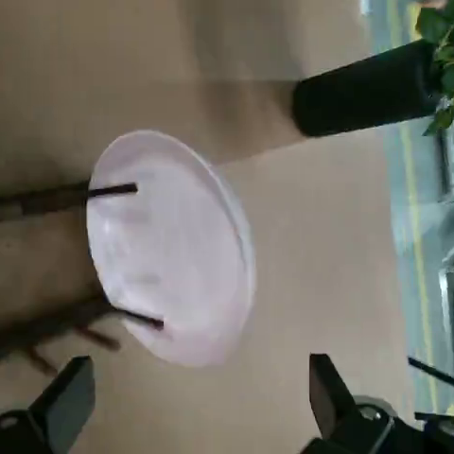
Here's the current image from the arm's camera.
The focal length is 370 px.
Ignoring left-right and up-down, how far ahead of the fingers along the tool axis is the black vase near (385, 89)?
Options: 33.6 cm | 21.5 cm
-> 33.6 cm
Give me the in-plane correction for aiming the gripper at the black vase near (385, 89).
Options: right 21.2 cm, down 19.6 cm | right 21.2 cm, up 19.6 cm | left 21.2 cm, up 19.6 cm | left 21.2 cm, down 19.6 cm
-> right 21.2 cm, up 19.6 cm
